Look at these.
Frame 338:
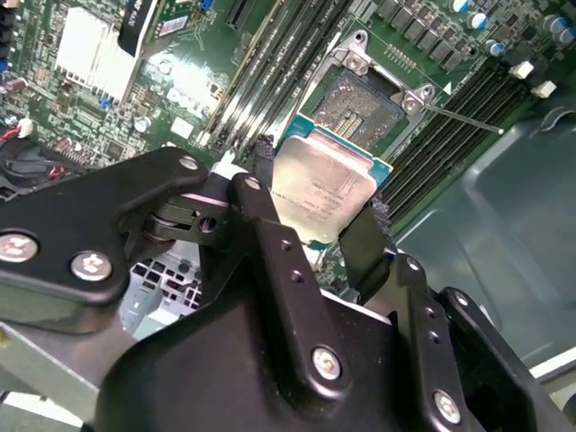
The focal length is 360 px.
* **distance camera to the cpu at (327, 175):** 14.1 cm
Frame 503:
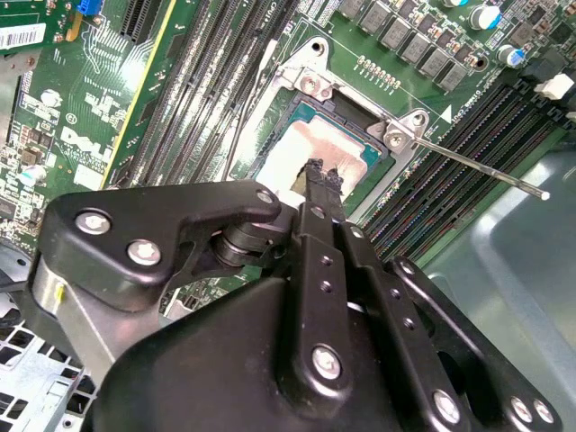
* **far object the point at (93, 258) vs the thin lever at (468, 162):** the thin lever at (468, 162)
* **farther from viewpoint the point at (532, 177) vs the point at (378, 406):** the point at (532, 177)
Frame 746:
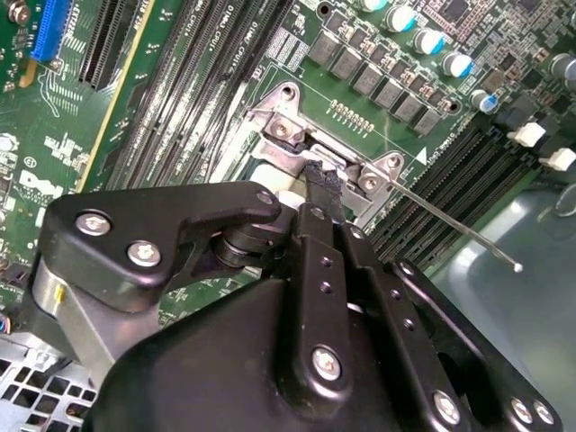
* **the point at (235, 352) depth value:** 6.4 cm
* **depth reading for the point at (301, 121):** 14.7 cm
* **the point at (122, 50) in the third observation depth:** 13.5 cm
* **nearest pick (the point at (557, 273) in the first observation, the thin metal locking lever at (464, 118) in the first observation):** the point at (557, 273) in the first observation
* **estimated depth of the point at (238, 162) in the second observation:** 17.6 cm
